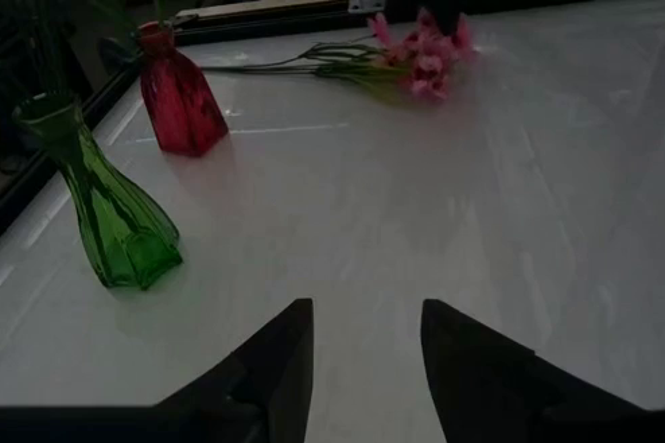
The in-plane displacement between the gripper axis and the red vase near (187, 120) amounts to 143 mm left and 28 mm up.
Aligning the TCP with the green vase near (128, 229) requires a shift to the left.
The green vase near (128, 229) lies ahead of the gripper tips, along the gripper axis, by 177 mm.
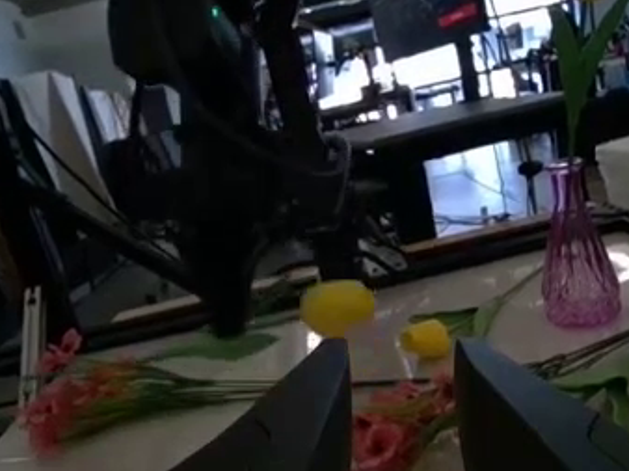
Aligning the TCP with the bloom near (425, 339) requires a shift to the right.
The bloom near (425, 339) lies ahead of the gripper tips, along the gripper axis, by 385 mm.
